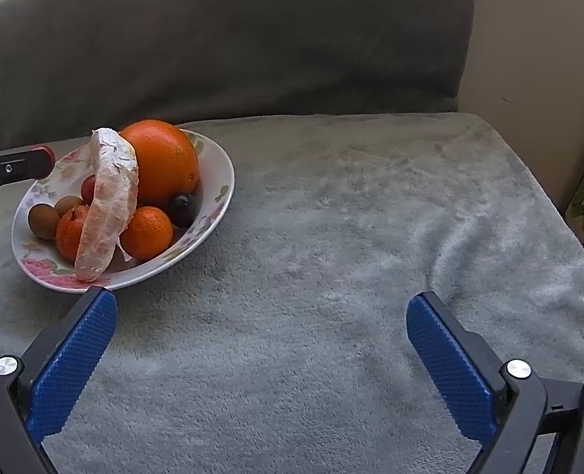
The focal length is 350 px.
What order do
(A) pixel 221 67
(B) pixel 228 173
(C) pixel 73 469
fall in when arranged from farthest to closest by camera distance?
(A) pixel 221 67 → (B) pixel 228 173 → (C) pixel 73 469

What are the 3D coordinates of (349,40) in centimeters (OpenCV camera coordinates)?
(6.4, -20.0, 32.2)

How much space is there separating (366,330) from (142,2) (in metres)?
0.347

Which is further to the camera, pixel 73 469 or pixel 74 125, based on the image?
pixel 74 125

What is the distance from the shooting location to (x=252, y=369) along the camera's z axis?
17.8 cm

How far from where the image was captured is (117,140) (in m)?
0.200

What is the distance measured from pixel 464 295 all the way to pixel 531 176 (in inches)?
6.49

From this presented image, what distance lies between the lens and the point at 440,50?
32.5cm

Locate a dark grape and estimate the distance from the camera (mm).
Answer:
[181, 206], 229 mm

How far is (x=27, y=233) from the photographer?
212mm

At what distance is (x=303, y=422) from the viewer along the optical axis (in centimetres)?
15.8

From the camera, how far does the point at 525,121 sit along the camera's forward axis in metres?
0.424

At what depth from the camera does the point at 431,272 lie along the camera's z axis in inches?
8.58

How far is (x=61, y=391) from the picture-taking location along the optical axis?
6.8 centimetres

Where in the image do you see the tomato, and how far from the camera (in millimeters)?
(52, 160), 175 millimeters

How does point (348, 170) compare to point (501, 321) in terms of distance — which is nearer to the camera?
point (501, 321)

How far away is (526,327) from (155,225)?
0.245 m

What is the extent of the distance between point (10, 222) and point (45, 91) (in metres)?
0.177

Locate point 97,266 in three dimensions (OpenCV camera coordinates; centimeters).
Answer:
(-11.1, 2.0, 18.3)
